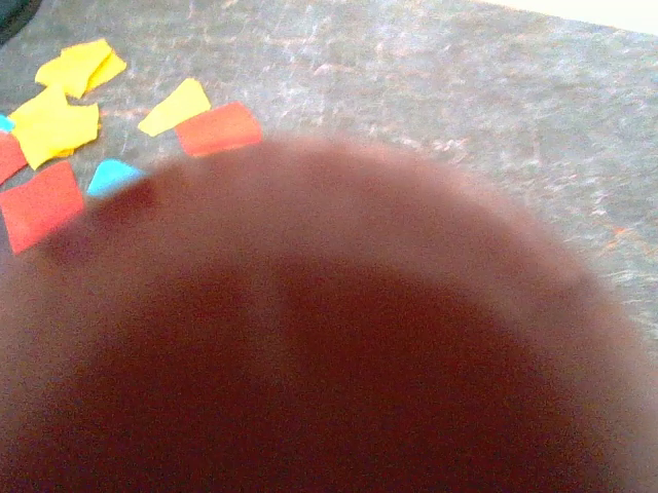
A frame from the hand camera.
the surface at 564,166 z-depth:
33cm
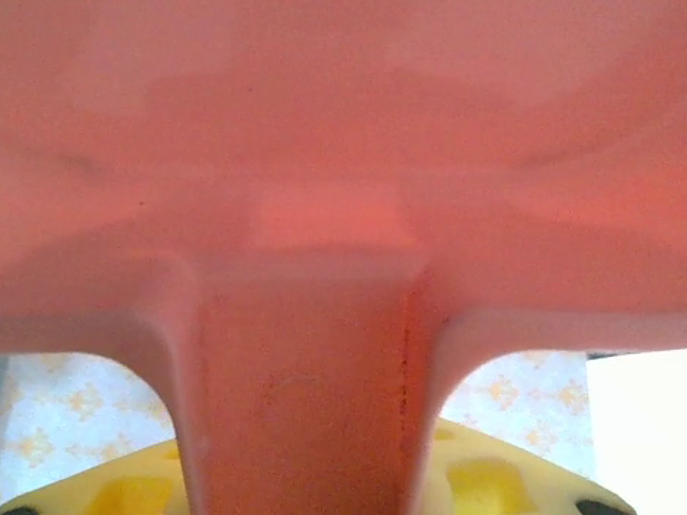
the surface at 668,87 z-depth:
8cm
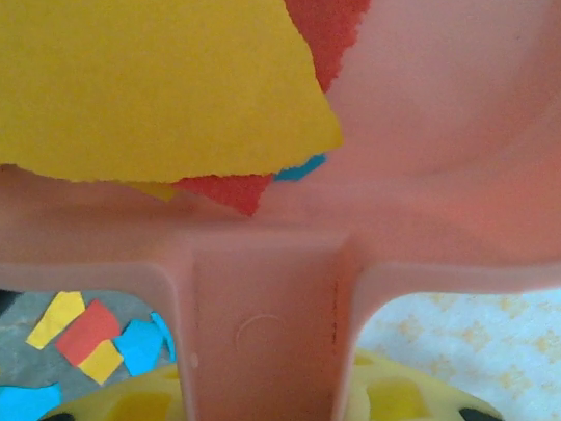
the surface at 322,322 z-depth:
6cm
